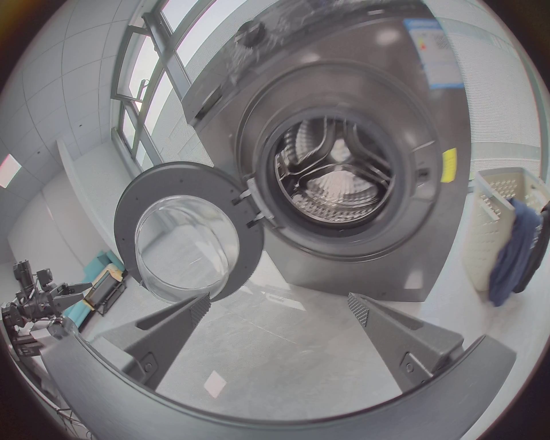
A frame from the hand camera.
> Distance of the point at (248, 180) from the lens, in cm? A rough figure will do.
Close to 40 centimetres.
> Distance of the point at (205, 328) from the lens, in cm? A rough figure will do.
Close to 64 centimetres.
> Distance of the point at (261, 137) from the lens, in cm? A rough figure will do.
Close to 29 centimetres.
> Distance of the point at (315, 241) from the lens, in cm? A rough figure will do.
Close to 41 centimetres.
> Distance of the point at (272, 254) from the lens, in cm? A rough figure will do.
Close to 57 centimetres.
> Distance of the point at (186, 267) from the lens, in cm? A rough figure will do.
Close to 119 centimetres.
